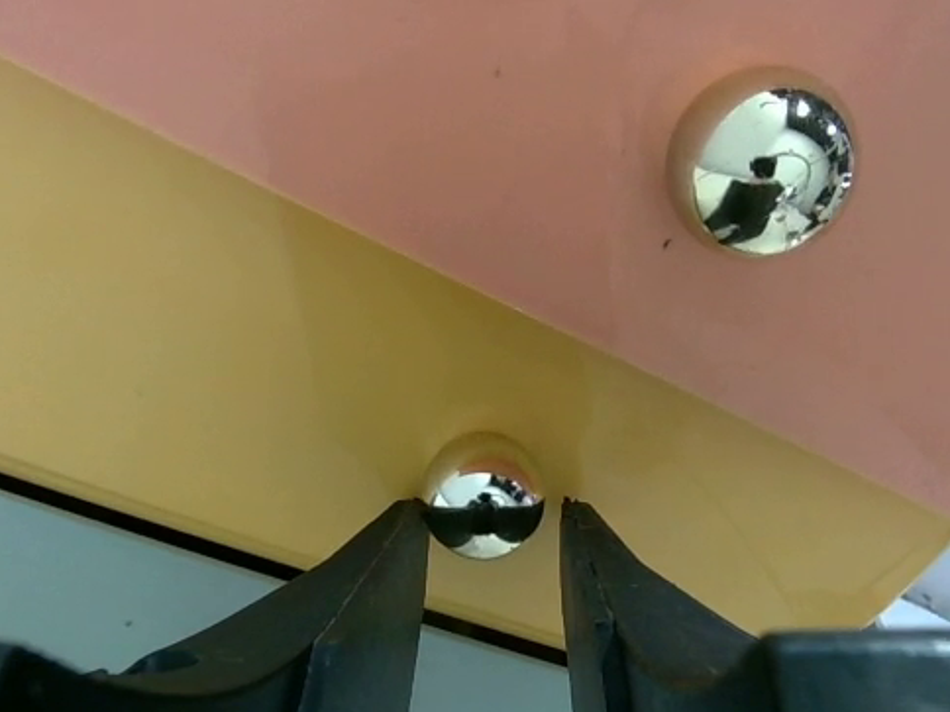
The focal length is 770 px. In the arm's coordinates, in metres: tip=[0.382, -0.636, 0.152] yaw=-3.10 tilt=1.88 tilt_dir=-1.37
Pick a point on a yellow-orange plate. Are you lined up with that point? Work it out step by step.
Yellow-orange plate: at (124, 326)
Where the gripper would land, going straight down: (487, 520)
Error right in the image ≈ -0.071 m
Error up in the image ≈ -0.002 m
Image right, in the arm's axes = (cos(yaw), sin(yaw)) = (cos(-3.10), sin(-3.10)) = (-0.999, -0.042)
Image up, in the arm's axes = (-sin(yaw), cos(yaw)) = (0.042, -0.999)
Move = error right * image right + error up * image up = -0.071 * (-0.999, -0.042) + (-0.002) * (0.042, -0.999) = (0.071, 0.005) m
New position = tip + move = (0.382, -0.636) + (0.071, 0.005) = (0.453, -0.631) m
Distance to move = sqrt(0.071^2 + 0.005^2) = 0.071 m
Lined up (within 0.02 m)? 0.071 >= 0.02, so no
